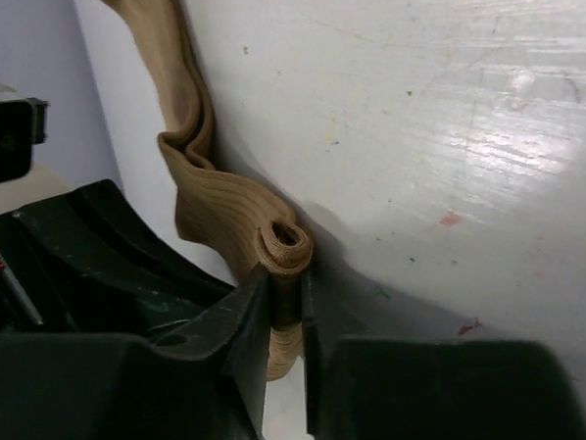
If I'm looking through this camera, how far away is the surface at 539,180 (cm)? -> roughly 6.8 cm
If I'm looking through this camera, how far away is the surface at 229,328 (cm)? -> roughly 8.3 cm
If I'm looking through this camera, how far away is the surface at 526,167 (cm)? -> roughly 6.9 cm
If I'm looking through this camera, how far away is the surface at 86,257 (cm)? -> roughly 16.9 cm
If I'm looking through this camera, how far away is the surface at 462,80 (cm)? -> roughly 7.6 cm
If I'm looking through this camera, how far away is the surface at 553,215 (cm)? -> roughly 6.8 cm
